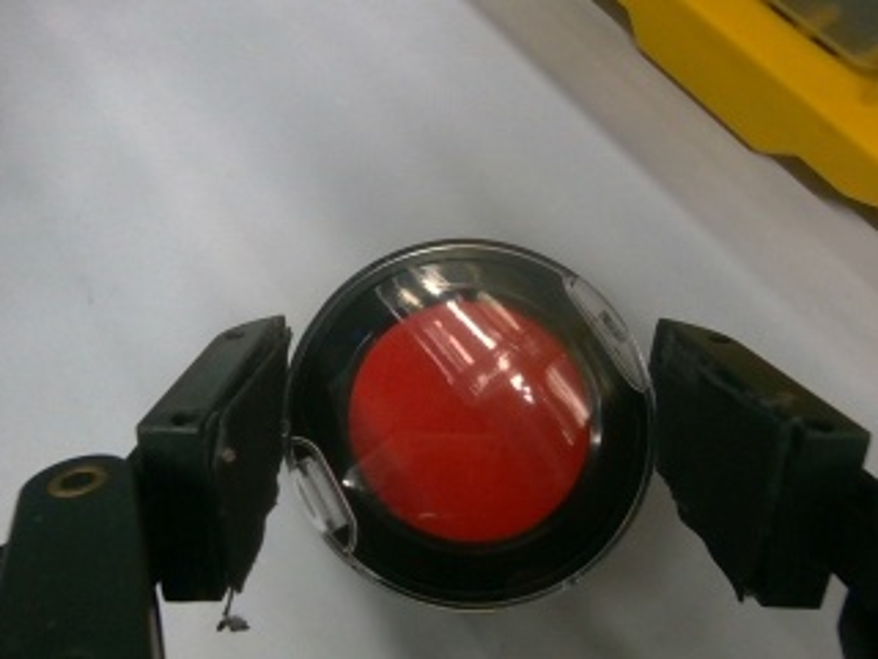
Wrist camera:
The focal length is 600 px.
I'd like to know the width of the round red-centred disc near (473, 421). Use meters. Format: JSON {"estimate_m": 0.033}
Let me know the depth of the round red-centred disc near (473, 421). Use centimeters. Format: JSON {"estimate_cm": 8.2}
